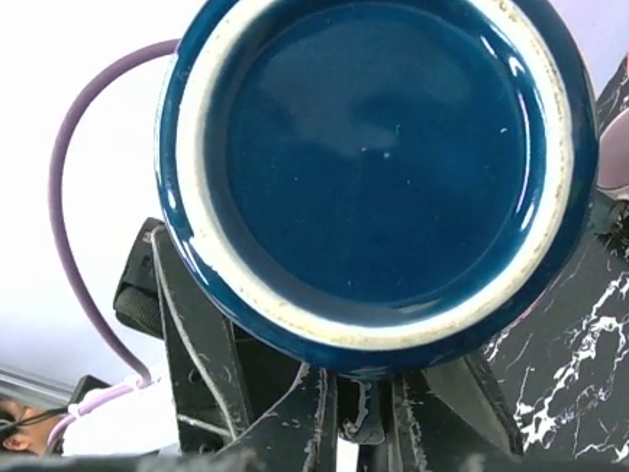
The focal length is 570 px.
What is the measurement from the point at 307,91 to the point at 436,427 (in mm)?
60

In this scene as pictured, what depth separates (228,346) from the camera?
0.661 ft

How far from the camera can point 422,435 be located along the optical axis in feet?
0.270

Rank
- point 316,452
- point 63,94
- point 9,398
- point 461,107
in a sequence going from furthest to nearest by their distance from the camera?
point 9,398
point 63,94
point 461,107
point 316,452

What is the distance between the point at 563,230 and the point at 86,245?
711 millimetres

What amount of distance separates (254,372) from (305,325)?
0.487 feet

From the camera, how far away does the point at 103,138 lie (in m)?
0.685

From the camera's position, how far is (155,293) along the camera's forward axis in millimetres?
305

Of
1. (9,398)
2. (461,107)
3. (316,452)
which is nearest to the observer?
(316,452)

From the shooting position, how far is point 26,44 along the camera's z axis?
64.4 cm

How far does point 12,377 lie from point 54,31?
1.424 feet

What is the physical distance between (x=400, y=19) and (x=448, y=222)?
0.035 m

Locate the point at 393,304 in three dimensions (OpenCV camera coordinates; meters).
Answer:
(0.014, 0.012, 0.099)

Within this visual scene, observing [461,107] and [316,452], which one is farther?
[461,107]

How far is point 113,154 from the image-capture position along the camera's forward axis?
692mm

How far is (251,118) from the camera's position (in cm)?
10.3

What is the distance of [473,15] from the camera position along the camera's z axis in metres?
0.092

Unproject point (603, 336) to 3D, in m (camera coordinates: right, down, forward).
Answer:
(0.269, 0.093, 0.498)

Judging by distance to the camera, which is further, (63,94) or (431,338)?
(63,94)

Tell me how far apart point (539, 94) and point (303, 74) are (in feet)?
0.131

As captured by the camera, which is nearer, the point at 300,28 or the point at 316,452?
the point at 316,452

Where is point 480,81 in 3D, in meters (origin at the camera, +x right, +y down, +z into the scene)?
(0.028, -0.026, 0.096)

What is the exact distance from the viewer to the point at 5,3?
63.0cm
